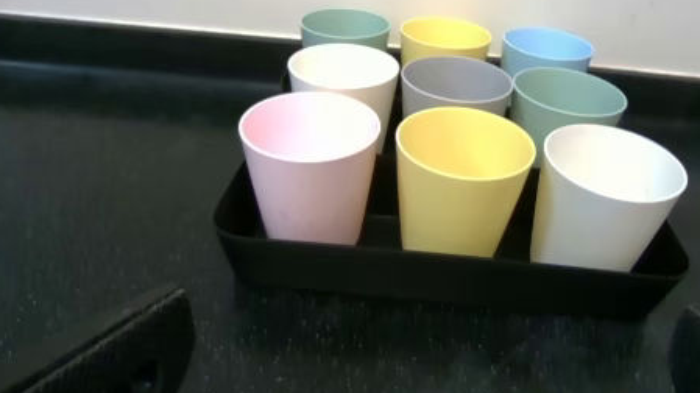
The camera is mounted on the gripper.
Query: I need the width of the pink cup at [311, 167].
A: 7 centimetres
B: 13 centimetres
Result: A: 7 centimetres
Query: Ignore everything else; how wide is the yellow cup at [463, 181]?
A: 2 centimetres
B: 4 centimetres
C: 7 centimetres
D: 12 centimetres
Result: C: 7 centimetres
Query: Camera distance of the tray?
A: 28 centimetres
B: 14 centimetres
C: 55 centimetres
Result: A: 28 centimetres
